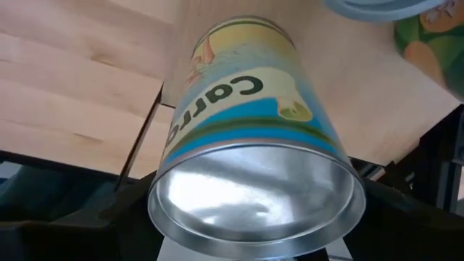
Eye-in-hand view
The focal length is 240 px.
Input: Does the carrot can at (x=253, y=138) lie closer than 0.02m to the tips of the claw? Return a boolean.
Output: False
